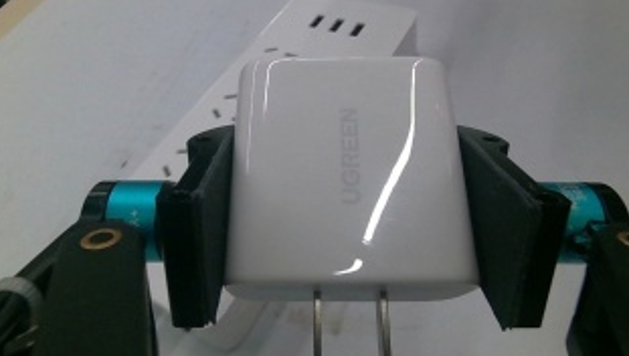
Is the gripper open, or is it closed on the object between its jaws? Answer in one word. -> Closed
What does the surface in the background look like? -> A plain white surface
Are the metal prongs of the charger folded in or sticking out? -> The charger's metal prongs are sticking out.
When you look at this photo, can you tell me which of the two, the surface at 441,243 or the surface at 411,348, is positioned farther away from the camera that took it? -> surface at 411,348
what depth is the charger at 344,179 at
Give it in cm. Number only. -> 9.5
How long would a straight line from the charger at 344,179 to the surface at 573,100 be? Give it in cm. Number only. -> 20.6
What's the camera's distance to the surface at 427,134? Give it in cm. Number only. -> 9.8
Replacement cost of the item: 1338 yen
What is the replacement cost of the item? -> The replacement cost of the item is 1338 yen.
